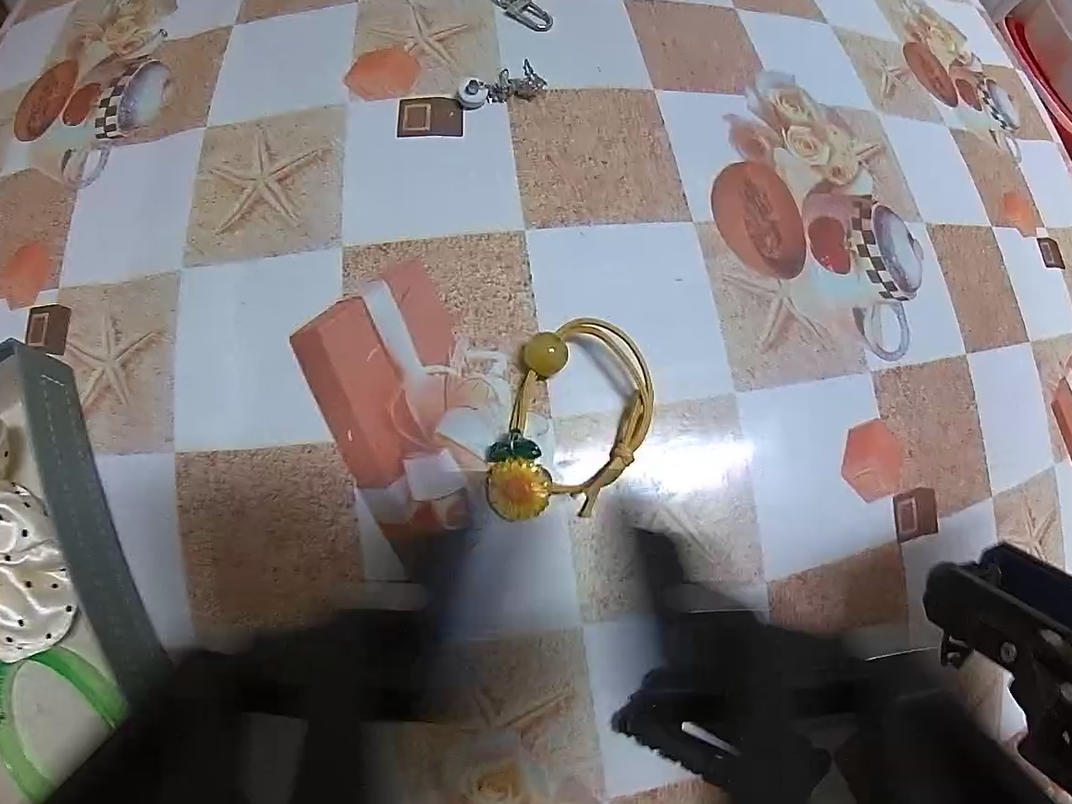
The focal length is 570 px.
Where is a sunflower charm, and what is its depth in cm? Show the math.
Pixel: (516, 476)
Edges: (517, 430), (519, 520)
Size in pixels = √((519 - 517)² + (520 - 430)²) = 90 px
True size ≈ 2.8 cm
Depth = focal length · true size / size in pixels = 570 · 2.8 / 90 = 17.7 cm
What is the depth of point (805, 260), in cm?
21.3
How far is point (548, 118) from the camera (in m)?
0.216
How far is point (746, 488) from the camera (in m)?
0.182
